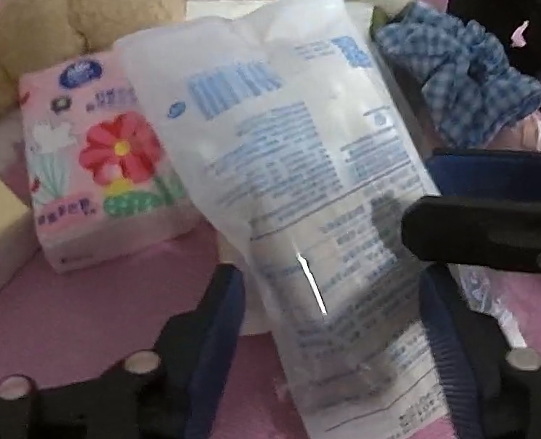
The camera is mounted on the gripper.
Distance of the flowered tissue pack near 102,156 relative to the beige plush near 80,11?
[a] 12.3 centimetres
[b] 5.9 centimetres
[c] 2.8 centimetres
[b]
Distance of point 249,404 relative to point 89,223?
[a] 11.1 centimetres
[b] 7.2 centimetres
[b]
Distance of point 385,30 relative to point 288,365?
[a] 6.6 centimetres
[b] 14.4 centimetres
[b]
Distance of point 394,84 relative to point 124,294?
[a] 26.1 centimetres
[b] 13.4 centimetres
[b]
Would you say the beige plush near 80,11 lies more than 35 centimetres from where the camera is?
[a] No
[b] Yes
[a]
Of the two, point 124,294 and point 385,30, which one is farther back?
[a] point 124,294
[b] point 385,30
[b]
What is the depth value of the flowered tissue pack near 102,156?
[a] 28.3 centimetres
[b] 19.4 centimetres
[c] 13.2 centimetres
[c]
When you look at this photo, can you tell me which of the two, point 249,404 or point 394,84, is positioned farther away from the camera that took it?
[a] point 394,84
[b] point 249,404
[a]
